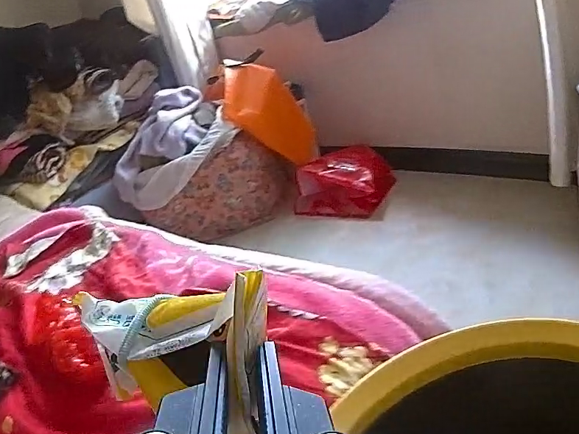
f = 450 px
With the red bag at (342, 182) as the fixed target, is the orange bag at (268, 112) moved down or up in the image?
A: down B: up
=> A
Is the red bag at (342, 182) wider than a width of 21 centimeters?
A: No B: Yes
=> B
